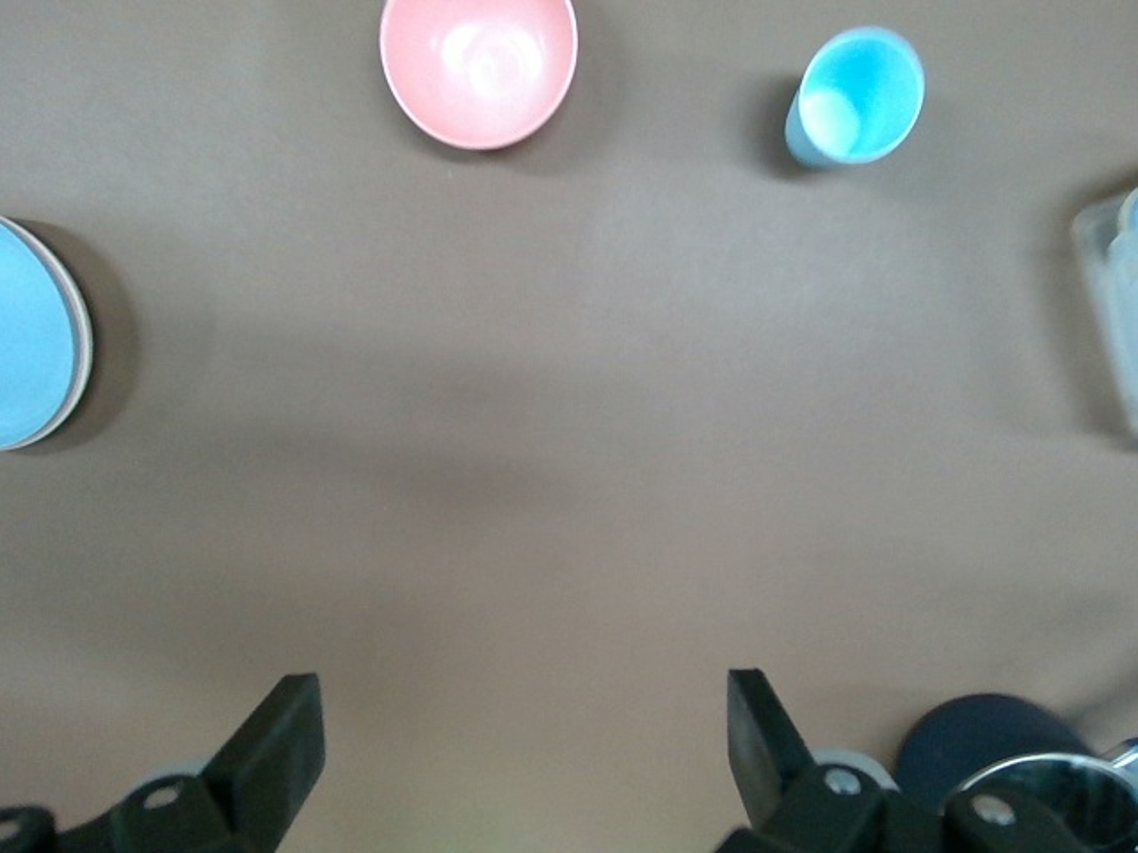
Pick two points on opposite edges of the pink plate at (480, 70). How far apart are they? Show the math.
True size ≈ 13.2 cm
Edge pixels: (386, 74), (571, 74)
Size in the image = 571 − 386 = 185 px
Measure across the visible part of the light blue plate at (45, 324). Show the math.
True size ≈ 15.2 cm
Edge pixels: (46, 249), (46, 436)
Size in the image = 436 − 249 = 187 px
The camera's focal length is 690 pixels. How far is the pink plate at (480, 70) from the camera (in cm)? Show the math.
Distance from the camera = focal length × true size ÷ size in the image = 690 × 13.2 ÷ 185 = 49.2 cm
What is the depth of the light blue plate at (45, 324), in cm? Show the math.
Distance from the camera = focal length × true size ÷ size in the image = 690 × 15.2 ÷ 187 = 56.1 cm
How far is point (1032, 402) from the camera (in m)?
0.541
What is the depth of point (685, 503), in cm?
57.1
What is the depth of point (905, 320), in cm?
53.6
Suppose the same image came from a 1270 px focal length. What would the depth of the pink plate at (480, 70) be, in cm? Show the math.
Distance from the camera = focal length × true size ÷ size in the image = 1270 × 13.2 ÷ 185 = 90.6 cm
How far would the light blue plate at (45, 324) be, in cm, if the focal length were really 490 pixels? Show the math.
Distance from the camera = focal length × true size ÷ size in the image = 490 × 15.2 ÷ 187 = 39.8 cm
